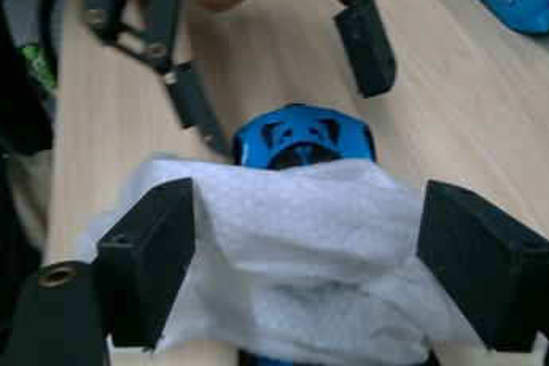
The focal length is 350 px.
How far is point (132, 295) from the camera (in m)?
0.06
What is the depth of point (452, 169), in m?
0.18
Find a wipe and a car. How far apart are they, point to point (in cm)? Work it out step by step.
Wipe: pixel (303, 247), depth ≈ 9.6 cm
Car: pixel (303, 134), depth ≈ 16.3 cm
Difference in the image plane ≈ 4.0 cm
Depth difference = 16.3 - 9.6 = 6.7 cm
Distance = sqrt(difference in the image plane^2 + depth difference^2) = sqrt(4.0^2 + 6.7^2) = 7.8 cm
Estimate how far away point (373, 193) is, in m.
0.10
